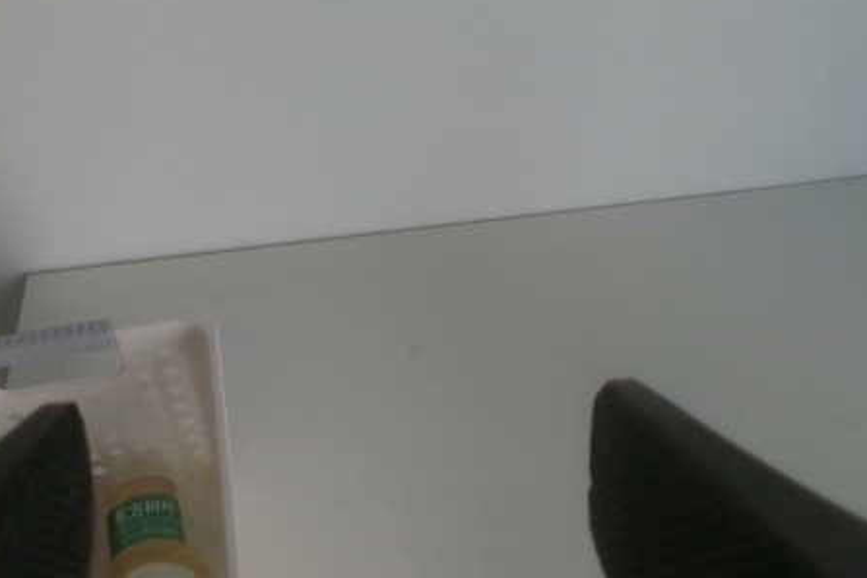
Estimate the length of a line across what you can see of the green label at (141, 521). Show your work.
Real span ~ 3.9 cm
Opposite edges: (110, 529), (180, 513)
Apparent span = sqrt((180 - 110)**2 + (529 - 513)**2) = 72 px
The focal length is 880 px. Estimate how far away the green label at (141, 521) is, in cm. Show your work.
Depth = focal length * real span / apparent span = 880 * 3.9 / 72 = 47.7 cm
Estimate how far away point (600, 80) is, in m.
0.61
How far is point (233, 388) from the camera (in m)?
0.61
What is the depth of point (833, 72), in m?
0.62
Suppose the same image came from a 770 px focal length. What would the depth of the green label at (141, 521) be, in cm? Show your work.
Depth = focal length * real span / apparent span = 770 * 3.9 / 72 = 41.7 cm
